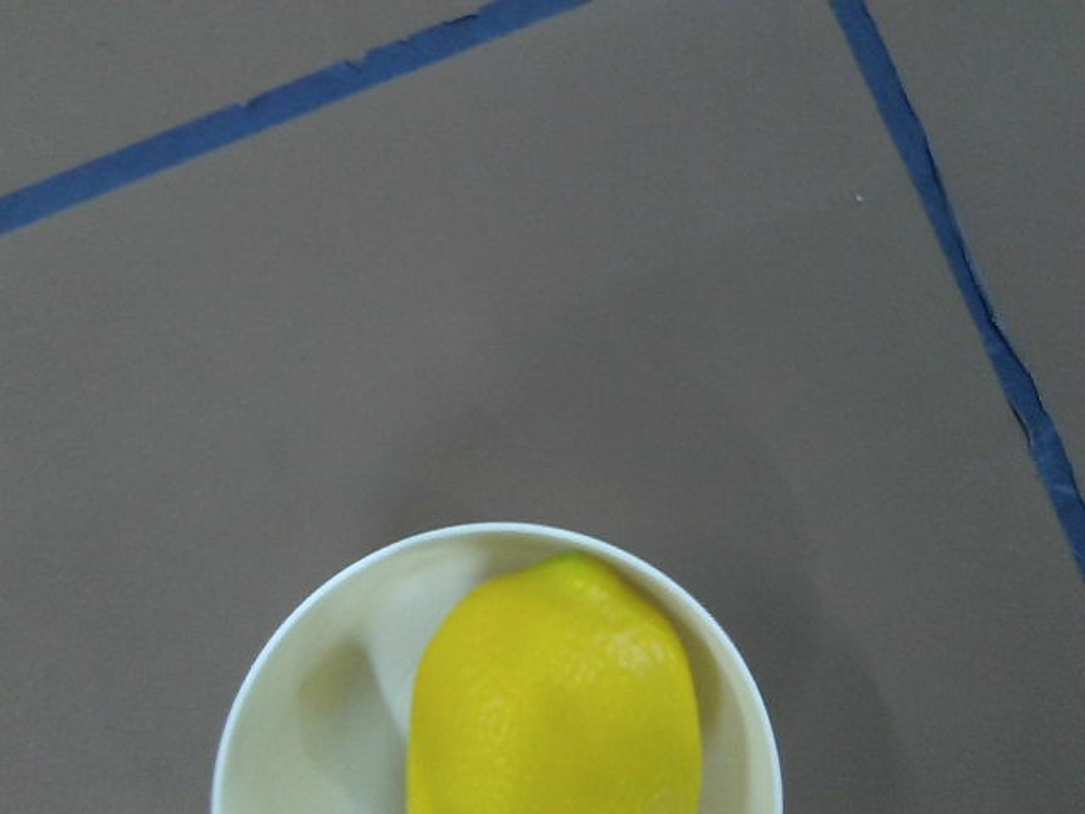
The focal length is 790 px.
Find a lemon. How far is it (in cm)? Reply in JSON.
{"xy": [555, 702], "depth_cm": 15.6}
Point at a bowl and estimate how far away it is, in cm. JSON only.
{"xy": [314, 736], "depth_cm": 18.3}
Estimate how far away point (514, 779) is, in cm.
15.2
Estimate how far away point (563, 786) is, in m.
0.151
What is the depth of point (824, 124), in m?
0.216
